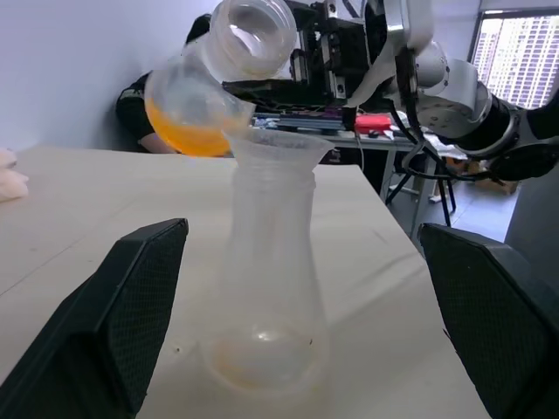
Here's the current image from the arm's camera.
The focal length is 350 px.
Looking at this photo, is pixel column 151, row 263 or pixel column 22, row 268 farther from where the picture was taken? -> Pixel column 22, row 268.
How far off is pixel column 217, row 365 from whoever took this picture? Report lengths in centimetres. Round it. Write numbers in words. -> Twenty-three centimetres.
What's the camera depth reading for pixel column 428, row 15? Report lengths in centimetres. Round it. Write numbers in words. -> Twenty centimetres.
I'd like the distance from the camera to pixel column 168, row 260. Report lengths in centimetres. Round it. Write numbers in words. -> Eight centimetres.
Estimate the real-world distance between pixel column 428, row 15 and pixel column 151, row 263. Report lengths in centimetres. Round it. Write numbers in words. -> Twenty-one centimetres.
